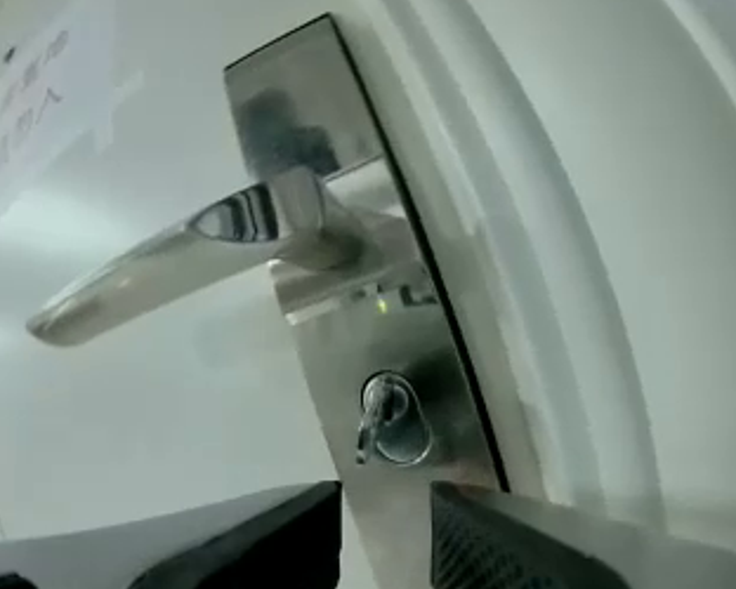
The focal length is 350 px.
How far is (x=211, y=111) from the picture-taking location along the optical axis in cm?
18.4

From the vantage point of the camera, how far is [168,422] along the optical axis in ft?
0.59

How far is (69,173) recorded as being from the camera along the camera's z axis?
21.8cm

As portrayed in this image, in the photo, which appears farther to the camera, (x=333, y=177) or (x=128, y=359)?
(x=128, y=359)

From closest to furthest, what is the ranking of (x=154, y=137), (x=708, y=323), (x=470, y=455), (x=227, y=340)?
(x=708, y=323), (x=470, y=455), (x=227, y=340), (x=154, y=137)

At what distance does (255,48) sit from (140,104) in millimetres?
91

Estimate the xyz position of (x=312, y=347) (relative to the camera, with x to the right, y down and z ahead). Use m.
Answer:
(-0.024, 0.023, 0.150)

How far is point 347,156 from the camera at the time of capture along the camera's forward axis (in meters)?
0.15

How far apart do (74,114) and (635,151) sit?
0.36 meters

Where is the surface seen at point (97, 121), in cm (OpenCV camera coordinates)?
(-19.8, -12.9, 21.4)

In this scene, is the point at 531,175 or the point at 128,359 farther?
the point at 128,359

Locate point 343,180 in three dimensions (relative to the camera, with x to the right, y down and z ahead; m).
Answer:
(-0.011, -0.049, 0.150)

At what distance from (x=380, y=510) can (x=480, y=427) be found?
0.06m

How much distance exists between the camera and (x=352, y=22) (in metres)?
0.16

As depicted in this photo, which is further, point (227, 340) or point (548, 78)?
point (227, 340)

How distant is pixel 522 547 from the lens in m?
0.06

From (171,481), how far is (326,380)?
0.12 m

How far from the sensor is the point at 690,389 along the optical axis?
0.09 m

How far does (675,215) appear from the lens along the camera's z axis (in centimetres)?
8.7

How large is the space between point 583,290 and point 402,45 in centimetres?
11.9

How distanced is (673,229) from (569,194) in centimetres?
3.4

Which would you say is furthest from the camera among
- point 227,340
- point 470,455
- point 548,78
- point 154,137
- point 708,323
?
point 154,137

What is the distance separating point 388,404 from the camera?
0.14 m
